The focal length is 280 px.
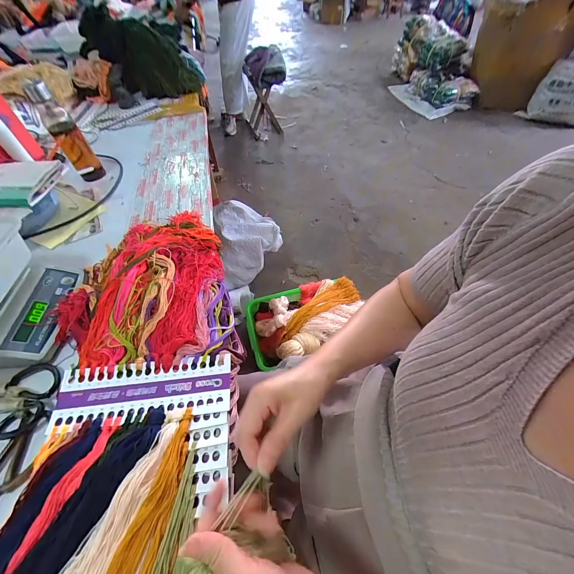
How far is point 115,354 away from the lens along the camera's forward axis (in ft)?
1.380

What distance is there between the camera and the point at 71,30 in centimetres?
134.8

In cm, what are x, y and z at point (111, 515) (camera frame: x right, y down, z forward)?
(-18.9, 24.6, 29.7)

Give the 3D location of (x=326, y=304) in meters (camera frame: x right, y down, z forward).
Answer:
(0.147, 0.066, 1.026)

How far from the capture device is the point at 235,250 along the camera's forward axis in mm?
1058

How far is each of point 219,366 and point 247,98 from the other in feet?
8.071

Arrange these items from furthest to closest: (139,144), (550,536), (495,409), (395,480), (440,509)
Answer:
(139,144)
(395,480)
(440,509)
(495,409)
(550,536)

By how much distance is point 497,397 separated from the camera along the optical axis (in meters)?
0.198

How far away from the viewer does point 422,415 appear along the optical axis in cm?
25.8

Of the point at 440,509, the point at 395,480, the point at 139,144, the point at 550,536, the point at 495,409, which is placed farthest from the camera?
the point at 139,144

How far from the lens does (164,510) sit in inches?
12.17

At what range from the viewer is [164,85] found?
108.3 centimetres

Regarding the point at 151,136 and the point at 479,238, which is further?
the point at 151,136

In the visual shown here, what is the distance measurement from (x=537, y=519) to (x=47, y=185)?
0.889 meters

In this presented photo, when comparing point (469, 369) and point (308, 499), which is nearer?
point (469, 369)

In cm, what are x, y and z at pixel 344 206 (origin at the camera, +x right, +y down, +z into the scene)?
(34.2, -47.3, 163.2)

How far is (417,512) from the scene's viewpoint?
260 millimetres

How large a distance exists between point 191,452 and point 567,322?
392mm

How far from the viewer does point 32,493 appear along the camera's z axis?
0.327 meters

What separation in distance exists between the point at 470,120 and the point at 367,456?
2735mm

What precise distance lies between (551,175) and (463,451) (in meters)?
0.213

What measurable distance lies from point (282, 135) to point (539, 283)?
2395 millimetres

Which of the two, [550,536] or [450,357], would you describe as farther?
[450,357]
